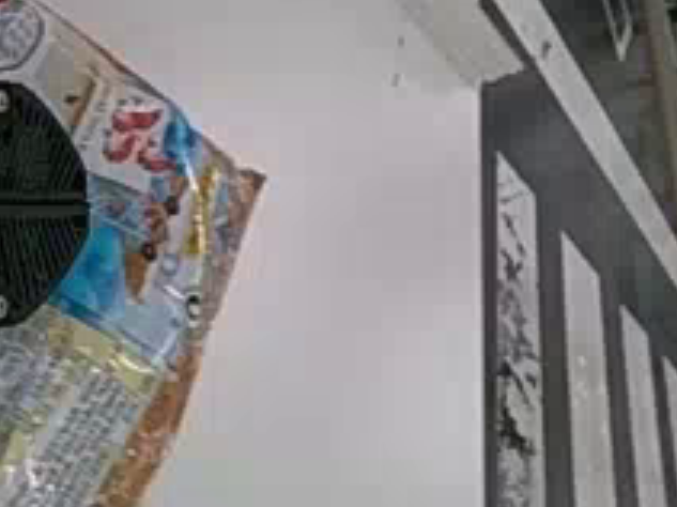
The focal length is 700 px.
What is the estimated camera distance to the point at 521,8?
350.9cm

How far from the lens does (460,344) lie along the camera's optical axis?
507mm

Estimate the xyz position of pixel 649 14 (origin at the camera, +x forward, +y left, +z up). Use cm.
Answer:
(711.3, -318.7, 245.8)

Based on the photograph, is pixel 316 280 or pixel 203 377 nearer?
pixel 203 377

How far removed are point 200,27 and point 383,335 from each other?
8.18 inches

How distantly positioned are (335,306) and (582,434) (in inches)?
116.14

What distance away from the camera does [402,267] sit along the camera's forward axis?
1.510 ft

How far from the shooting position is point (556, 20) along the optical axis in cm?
408.0

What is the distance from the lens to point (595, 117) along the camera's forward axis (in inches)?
173.35

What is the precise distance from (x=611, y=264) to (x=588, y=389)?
3.357 feet

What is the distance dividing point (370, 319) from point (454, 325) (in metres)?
0.107

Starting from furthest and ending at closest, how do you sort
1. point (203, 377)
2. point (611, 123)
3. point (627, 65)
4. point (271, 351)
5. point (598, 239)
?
1. point (627, 65)
2. point (611, 123)
3. point (598, 239)
4. point (271, 351)
5. point (203, 377)

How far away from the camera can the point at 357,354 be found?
0.400 metres

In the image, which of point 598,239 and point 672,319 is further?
point 672,319

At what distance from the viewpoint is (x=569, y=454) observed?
2.888 metres

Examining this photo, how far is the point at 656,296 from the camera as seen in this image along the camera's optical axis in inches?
192.08

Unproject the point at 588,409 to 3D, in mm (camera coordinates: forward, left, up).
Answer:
(3174, -1094, -679)

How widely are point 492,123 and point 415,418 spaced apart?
2558mm

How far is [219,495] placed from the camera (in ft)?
0.973

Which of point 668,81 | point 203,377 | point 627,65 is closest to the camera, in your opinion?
point 203,377

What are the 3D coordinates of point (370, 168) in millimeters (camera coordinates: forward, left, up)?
(448, -20, 55)

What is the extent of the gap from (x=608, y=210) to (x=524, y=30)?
51.24 inches
